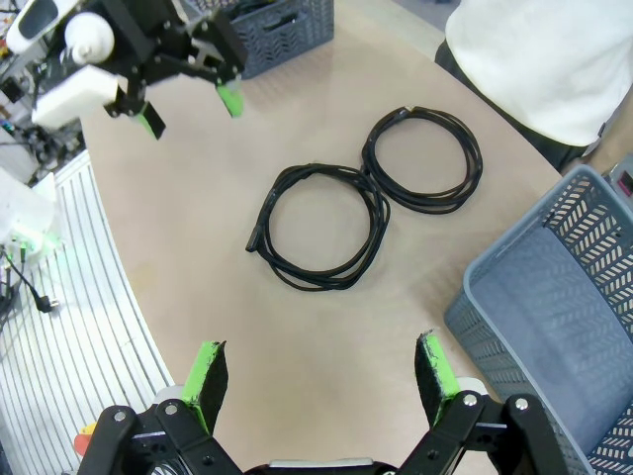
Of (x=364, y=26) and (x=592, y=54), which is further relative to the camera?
(x=364, y=26)

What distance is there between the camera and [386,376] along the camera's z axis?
0.371 metres

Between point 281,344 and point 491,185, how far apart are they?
344 millimetres

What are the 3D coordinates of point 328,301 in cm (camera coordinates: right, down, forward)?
(1.4, 6.6, 41.1)

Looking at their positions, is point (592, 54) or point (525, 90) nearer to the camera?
point (592, 54)

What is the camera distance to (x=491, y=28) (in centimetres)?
41.8

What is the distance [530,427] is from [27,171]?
8.342 ft

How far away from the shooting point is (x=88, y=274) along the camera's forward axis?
61.9 cm

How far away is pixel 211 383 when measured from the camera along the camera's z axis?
0.113 meters

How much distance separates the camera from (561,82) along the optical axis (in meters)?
0.393

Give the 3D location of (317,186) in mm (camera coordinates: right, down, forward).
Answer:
(1, -77, 472)

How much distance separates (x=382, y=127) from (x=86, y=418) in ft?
2.328

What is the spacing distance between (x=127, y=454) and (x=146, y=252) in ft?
1.426

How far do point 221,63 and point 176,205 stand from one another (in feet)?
0.897

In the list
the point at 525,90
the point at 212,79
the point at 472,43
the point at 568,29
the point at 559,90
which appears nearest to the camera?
the point at 212,79

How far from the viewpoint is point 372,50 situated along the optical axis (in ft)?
1.878

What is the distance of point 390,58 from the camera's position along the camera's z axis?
560 mm

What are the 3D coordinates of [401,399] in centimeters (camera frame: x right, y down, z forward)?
(9.2, 16.9, 35.9)

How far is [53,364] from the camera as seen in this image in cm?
55.1

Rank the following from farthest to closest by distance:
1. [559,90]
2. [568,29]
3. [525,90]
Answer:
[525,90]
[559,90]
[568,29]

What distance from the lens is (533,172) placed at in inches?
17.57

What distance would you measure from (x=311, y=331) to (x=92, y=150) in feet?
1.712

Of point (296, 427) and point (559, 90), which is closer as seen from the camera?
point (296, 427)
